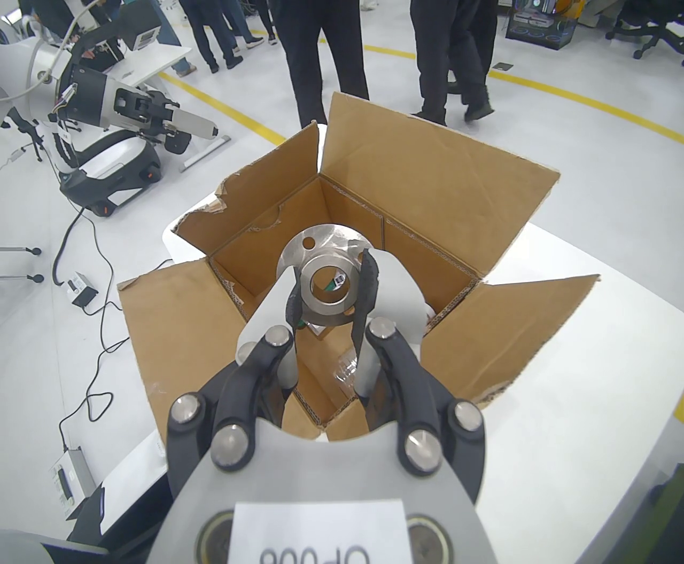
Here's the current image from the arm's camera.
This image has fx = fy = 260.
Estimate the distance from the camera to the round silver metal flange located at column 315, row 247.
0.4 feet.
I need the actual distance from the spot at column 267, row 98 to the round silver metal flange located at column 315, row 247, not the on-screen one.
9.0 feet.
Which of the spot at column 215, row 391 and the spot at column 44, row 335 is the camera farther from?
The spot at column 44, row 335.
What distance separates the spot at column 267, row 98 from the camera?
7.6 feet.
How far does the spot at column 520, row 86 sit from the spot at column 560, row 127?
1.8 feet.
